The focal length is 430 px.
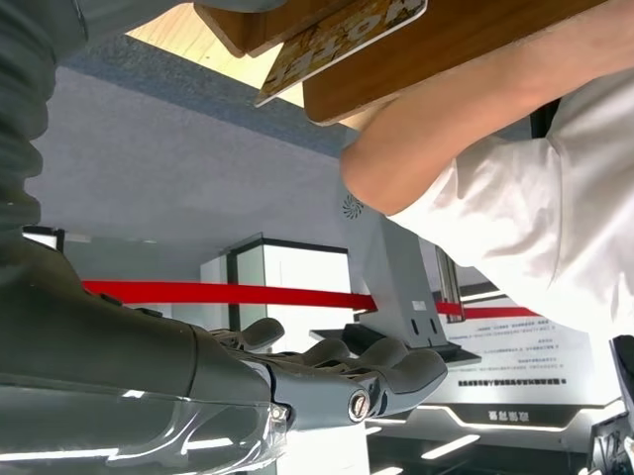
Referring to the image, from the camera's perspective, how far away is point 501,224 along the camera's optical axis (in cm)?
51.9

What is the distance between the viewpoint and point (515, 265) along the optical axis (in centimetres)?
53.6

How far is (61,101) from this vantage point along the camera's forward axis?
1610mm

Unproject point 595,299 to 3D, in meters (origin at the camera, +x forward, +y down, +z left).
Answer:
(0.543, 0.081, -0.366)

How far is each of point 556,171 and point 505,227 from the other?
101mm

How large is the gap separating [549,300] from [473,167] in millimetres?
211

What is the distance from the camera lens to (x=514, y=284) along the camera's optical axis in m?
0.552

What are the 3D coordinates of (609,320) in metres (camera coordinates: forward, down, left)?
(0.555, 0.111, -0.393)

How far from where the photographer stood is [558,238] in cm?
53.1

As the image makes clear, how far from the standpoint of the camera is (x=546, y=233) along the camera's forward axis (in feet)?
1.735

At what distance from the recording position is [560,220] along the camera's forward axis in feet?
1.749

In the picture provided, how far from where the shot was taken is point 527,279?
0.543 metres

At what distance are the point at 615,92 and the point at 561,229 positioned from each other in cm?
17.9

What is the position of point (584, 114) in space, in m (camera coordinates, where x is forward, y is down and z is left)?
(0.530, -0.157, -0.341)

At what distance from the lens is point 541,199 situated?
1.731ft
